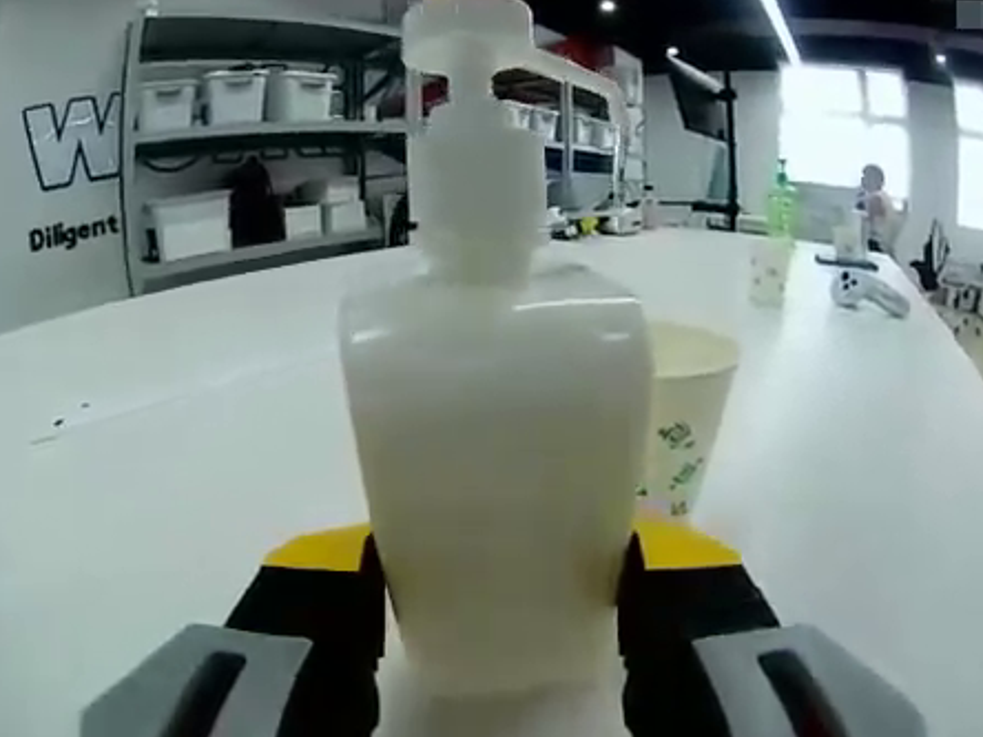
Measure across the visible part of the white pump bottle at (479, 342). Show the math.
Actual size: about 5.4 cm
Endpoints: (344, 357), (644, 325)
Size in the image = sqrt((644 - 344)^2 + (357 - 325)^2) = 302 px
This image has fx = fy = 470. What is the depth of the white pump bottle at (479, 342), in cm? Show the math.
Depth = focal length * actual size / size in the image = 470 * 5.4 / 302 = 8.4 cm
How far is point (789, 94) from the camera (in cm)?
415.3
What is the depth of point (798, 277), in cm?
80.0
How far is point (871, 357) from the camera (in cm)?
37.9
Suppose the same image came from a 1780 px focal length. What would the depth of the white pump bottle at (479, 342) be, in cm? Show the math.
Depth = focal length * actual size / size in the image = 1780 * 5.4 / 302 = 31.8 cm
